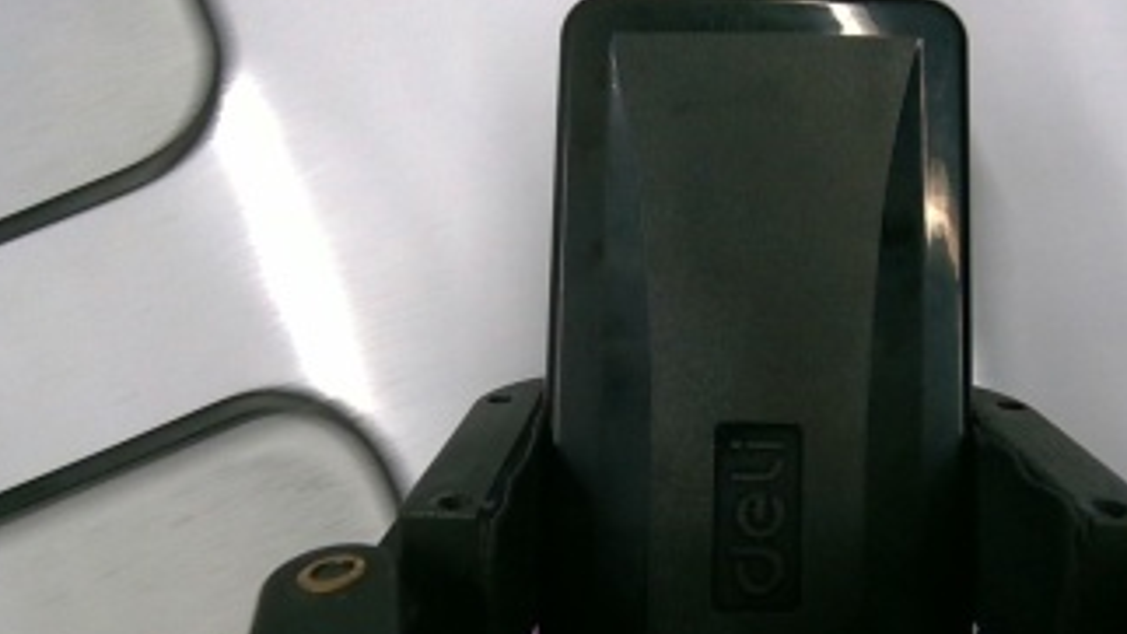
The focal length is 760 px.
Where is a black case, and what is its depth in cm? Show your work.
Location: (757, 611)
Edge pixels: (551, 394), (964, 402)
Apparent span = √((964 - 551)² + (402 - 394)²) = 413 px
Real span ≈ 4.2 cm
Depth = focal length · real span / apparent span = 760 · 4.2 / 413 = 7.7 cm
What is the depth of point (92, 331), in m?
0.12
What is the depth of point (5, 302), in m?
0.12
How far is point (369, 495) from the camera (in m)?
0.12
